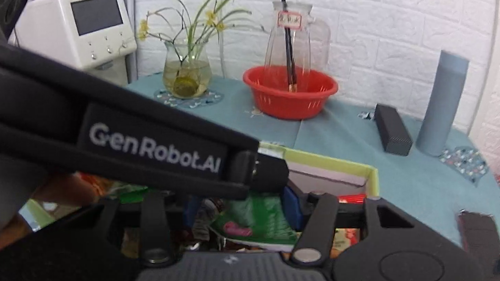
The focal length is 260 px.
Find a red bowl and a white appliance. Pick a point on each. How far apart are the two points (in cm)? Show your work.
Red bowl: at (281, 104), depth ≈ 44.6 cm
White appliance: at (80, 28), depth ≈ 54.3 cm
Difference in the image plane ≈ 51.6 cm
Depth difference = 54.3 - 44.6 = 9.7 cm
Distance = √(difference in the image plane² + depth difference²) = √(51.6² + 9.7²) = 52.5 cm
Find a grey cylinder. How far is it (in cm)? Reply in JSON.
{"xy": [451, 72], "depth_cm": 29.8}
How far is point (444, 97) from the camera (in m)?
0.32
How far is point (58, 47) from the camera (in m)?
0.55
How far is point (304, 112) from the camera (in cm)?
45.2
